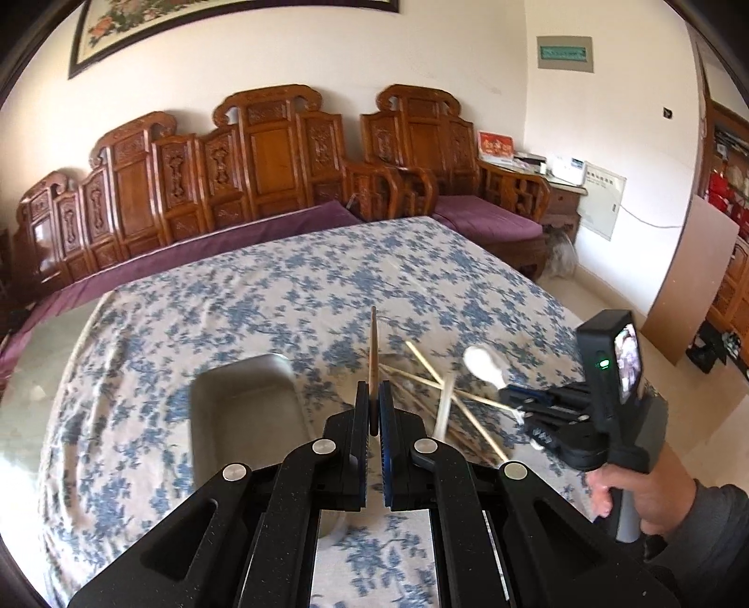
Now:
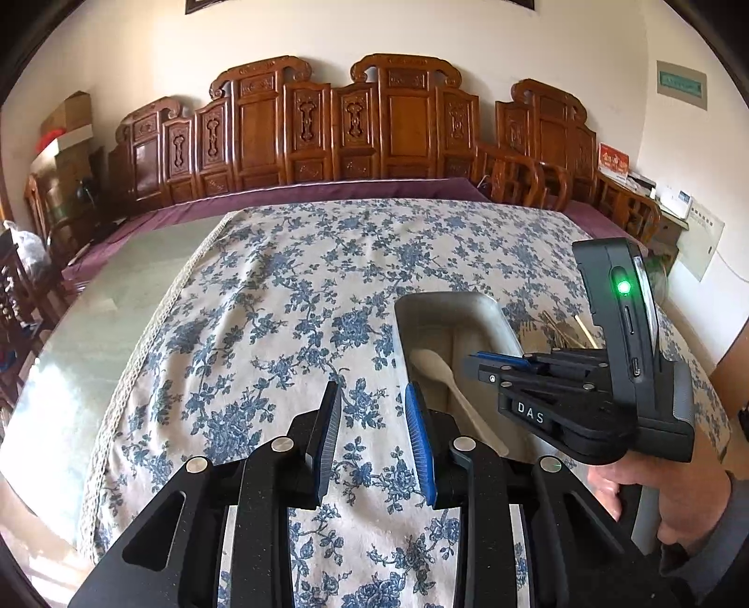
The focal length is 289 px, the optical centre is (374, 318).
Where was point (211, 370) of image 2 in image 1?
[90, 458]
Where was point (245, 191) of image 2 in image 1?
[130, 260]
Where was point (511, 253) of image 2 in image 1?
[350, 281]
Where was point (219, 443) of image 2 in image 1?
[102, 518]
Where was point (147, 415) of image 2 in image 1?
[59, 500]
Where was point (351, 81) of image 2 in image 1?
[214, 126]
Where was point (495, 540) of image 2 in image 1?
on the gripper
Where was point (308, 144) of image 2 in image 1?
[180, 200]
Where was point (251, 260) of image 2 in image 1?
[114, 346]
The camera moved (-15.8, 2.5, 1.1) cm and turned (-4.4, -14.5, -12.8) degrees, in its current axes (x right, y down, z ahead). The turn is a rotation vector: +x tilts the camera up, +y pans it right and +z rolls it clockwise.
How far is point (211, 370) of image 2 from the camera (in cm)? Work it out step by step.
Same point in image 1: (90, 458)
Lens distortion: too large to triangulate
Depth by eye ≈ 29.6 cm
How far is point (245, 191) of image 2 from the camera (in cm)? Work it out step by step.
Same point in image 1: (130, 260)
Lens distortion: too large to triangulate
Depth by eye ≈ 115.0 cm
